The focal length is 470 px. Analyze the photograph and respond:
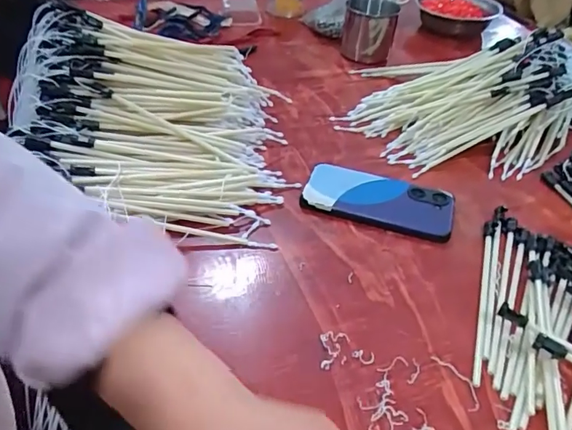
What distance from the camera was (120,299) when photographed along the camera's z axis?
0.251 meters

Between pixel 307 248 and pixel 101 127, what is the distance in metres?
0.260

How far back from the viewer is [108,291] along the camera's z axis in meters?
0.249

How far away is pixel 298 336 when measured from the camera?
40.2cm

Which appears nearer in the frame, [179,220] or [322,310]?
[322,310]

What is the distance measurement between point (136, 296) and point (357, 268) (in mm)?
257

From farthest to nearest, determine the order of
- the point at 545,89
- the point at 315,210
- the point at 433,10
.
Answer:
1. the point at 433,10
2. the point at 545,89
3. the point at 315,210

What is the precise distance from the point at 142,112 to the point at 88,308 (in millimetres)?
341

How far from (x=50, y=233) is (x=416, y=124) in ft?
1.640

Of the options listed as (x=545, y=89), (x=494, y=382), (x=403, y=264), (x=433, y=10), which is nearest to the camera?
(x=494, y=382)

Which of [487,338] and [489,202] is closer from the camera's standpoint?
[487,338]

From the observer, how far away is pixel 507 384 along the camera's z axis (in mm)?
378

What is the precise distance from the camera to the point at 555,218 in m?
0.540

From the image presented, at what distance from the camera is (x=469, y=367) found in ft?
1.276

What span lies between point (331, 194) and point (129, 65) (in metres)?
0.278

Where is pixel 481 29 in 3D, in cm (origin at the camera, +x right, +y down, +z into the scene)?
(38.9, -36.9, 94.0)

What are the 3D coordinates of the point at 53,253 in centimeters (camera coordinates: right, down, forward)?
(-12.2, 2.0, 24.7)

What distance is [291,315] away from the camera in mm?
421

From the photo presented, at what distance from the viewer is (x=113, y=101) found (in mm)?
527

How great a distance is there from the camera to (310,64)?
80.7cm

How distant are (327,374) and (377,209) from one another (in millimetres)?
203

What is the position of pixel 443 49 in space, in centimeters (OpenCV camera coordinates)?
(32.7, -34.3, 97.9)
